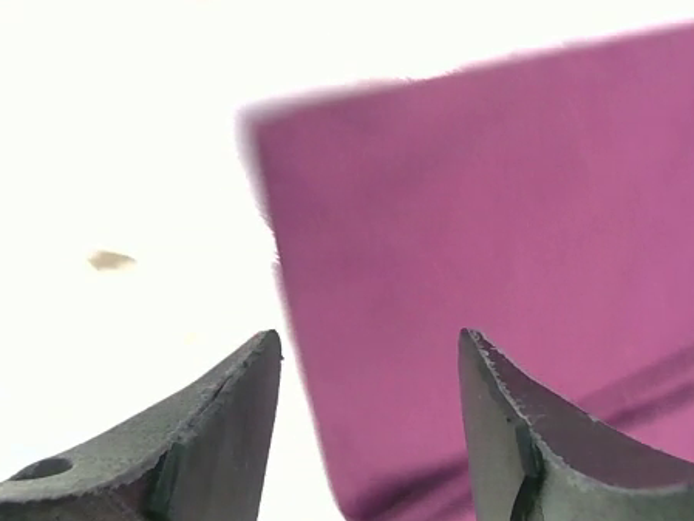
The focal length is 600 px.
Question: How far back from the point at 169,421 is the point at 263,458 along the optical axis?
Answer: 35 millimeters

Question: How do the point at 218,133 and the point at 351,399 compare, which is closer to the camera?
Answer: the point at 218,133

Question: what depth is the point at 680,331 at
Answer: 286 millimeters

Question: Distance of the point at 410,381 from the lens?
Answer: 258 millimeters

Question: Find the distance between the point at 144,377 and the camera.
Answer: 226 millimeters

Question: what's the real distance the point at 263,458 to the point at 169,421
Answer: 40 millimeters

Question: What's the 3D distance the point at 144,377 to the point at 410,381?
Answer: 105 millimeters

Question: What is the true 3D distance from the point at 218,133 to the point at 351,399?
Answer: 124 millimeters

